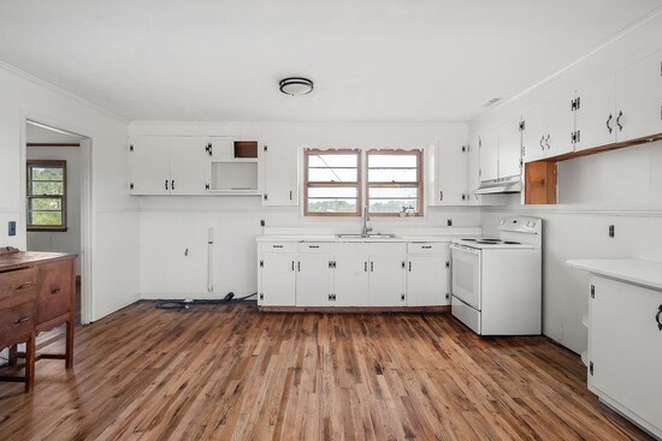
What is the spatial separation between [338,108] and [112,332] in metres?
3.42

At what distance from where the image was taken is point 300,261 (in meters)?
4.36

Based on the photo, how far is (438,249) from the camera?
438cm

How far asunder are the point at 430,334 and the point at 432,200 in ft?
6.03

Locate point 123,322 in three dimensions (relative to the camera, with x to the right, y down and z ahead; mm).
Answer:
(-2312, 1140, 3941)

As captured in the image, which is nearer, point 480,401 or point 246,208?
point 480,401

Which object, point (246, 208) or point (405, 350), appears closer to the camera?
point (405, 350)

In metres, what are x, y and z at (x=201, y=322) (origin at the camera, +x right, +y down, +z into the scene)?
(-1.45, 1.15, 3.98)

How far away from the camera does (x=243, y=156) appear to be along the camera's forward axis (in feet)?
16.0

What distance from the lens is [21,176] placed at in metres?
3.01

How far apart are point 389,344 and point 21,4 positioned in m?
3.64

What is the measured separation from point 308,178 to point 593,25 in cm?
338

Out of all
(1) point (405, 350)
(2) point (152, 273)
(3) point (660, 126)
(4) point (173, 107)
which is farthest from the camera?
(2) point (152, 273)

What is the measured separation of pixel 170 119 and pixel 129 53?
2.02m

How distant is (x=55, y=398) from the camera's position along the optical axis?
2348 millimetres

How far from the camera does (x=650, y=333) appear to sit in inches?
74.9

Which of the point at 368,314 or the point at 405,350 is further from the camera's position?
the point at 368,314

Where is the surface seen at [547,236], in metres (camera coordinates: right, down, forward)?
(2.12, 0.15, 3.52)

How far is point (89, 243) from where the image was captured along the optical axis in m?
3.95

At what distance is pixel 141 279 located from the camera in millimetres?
4911

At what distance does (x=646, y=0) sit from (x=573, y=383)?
8.20 ft

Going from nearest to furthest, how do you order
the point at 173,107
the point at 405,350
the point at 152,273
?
1. the point at 405,350
2. the point at 173,107
3. the point at 152,273

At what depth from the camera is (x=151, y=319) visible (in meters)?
4.08
